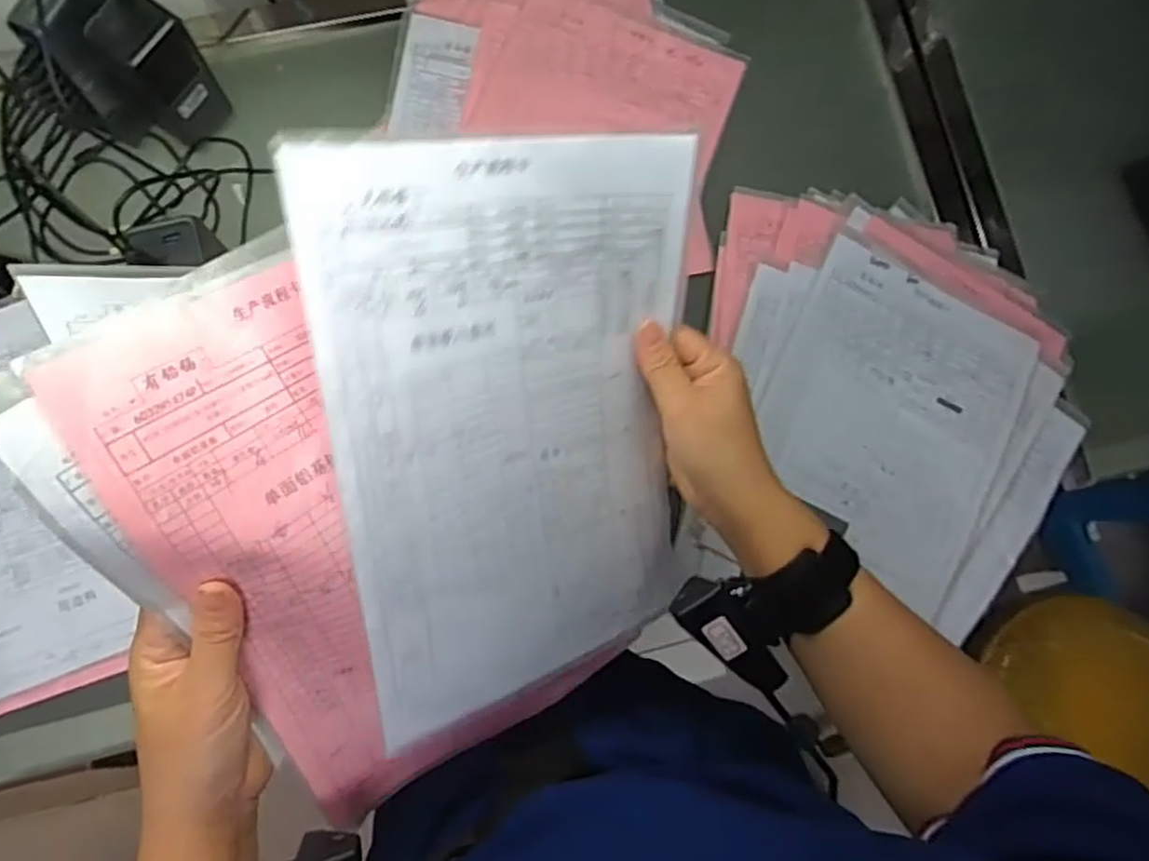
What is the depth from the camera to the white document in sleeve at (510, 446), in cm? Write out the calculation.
Opposite edges: (389, 140), (389, 757)
Real size across the line of sight ≈ 32.6 cm
Apparent size = 757 - 140 = 617 px
Focal length ≈ 710 px
Distance from the camera = focal length · real size / apparent size = 710 · 32.6 / 617 = 37.5 cm
